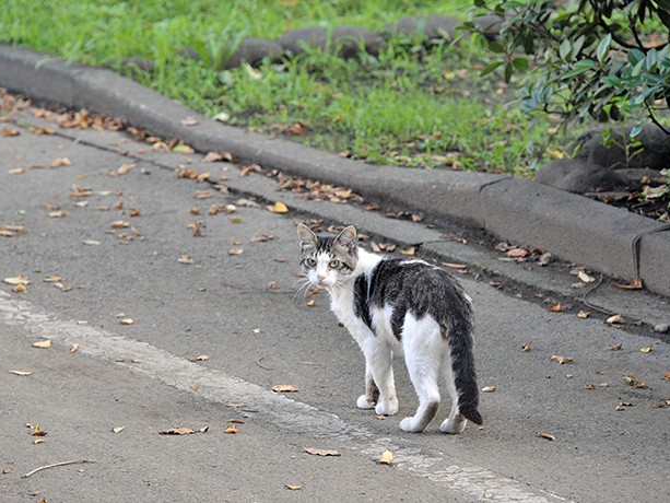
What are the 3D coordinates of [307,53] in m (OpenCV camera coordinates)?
(-0.24, -1.77, 21.00)

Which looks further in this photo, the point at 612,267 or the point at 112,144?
the point at 112,144

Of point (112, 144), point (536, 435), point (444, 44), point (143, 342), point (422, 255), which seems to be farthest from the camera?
point (444, 44)

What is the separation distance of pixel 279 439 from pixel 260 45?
38.7 ft

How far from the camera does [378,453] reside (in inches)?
363

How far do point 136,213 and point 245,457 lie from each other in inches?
257

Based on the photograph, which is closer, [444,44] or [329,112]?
[329,112]

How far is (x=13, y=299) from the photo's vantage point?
41.6 ft

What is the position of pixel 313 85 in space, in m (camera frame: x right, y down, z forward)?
(-0.18, -1.36, 19.44)

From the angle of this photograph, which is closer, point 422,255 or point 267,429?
point 267,429

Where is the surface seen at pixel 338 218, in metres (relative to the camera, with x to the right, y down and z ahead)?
(0.02, -0.21, 14.94)

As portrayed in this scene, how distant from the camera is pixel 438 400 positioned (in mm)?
9483

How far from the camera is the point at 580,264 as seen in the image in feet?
43.9

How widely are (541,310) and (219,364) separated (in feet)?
6.86

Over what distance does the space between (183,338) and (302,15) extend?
1267cm

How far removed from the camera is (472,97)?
19.3 m

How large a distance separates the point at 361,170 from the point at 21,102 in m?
5.48

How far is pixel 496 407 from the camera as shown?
33.5ft

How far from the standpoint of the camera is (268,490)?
333 inches

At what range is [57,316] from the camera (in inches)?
482

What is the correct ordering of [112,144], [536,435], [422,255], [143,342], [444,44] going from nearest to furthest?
[536,435]
[143,342]
[422,255]
[112,144]
[444,44]

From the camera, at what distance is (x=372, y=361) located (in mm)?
10039

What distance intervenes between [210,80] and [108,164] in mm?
2449
